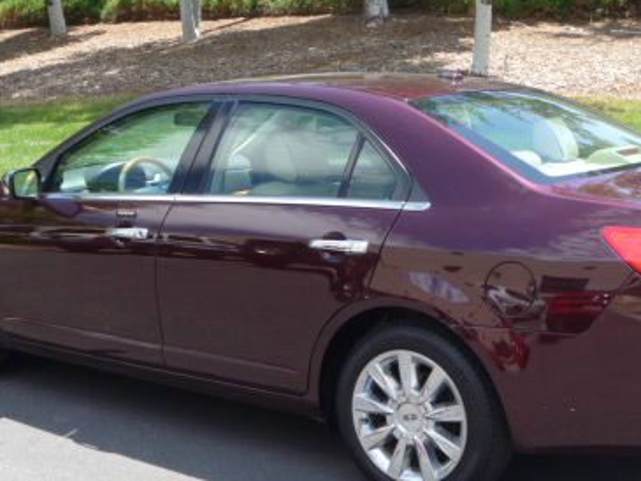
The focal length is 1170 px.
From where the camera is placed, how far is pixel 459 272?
14.0ft

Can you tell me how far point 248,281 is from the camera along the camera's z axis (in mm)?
4888

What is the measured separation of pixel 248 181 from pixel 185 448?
1.27 m

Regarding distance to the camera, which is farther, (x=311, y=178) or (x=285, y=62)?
(x=285, y=62)

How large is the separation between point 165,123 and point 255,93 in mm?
552

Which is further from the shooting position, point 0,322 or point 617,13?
point 617,13

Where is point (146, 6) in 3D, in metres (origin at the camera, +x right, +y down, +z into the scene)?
(-3.82, -5.15, 26.00)

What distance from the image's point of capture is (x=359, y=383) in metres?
4.59

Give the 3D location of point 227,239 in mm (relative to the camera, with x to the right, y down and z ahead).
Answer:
(-394, -3, 4959)

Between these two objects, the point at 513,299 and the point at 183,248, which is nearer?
the point at 513,299

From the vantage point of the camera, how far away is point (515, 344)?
413cm

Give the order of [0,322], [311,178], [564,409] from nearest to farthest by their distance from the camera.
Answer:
[564,409] → [311,178] → [0,322]

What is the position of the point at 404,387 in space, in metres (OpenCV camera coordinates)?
(0.32, 0.56, 4.46)

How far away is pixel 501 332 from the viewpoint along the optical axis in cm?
417

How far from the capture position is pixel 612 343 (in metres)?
3.97

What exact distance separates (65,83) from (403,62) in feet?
19.0

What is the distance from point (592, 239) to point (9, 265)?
10.3 ft

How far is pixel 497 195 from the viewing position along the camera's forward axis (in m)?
4.32

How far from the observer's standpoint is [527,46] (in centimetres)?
1909

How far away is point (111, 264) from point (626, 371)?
2503 millimetres

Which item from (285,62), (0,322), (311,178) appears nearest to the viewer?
(311,178)

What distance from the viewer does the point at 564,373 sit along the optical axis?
13.3 ft

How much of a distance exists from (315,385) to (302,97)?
125 centimetres
